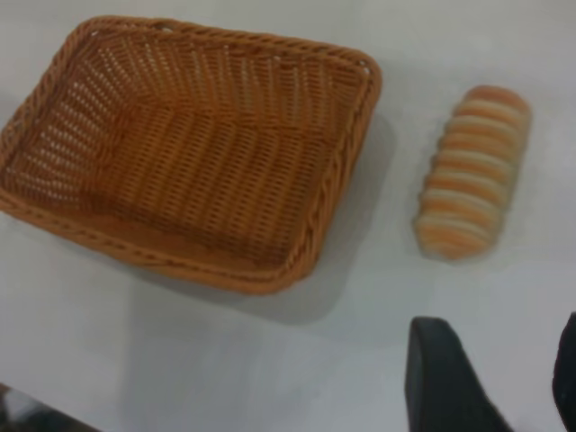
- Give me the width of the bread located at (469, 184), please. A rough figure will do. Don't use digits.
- sixty-one millimetres
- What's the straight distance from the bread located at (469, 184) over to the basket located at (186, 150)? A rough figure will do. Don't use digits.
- two hundred fifty-nine millimetres
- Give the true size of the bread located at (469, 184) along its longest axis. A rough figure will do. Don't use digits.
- one hundred forty-five millimetres
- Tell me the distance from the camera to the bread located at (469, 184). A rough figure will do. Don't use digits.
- four hundred four millimetres
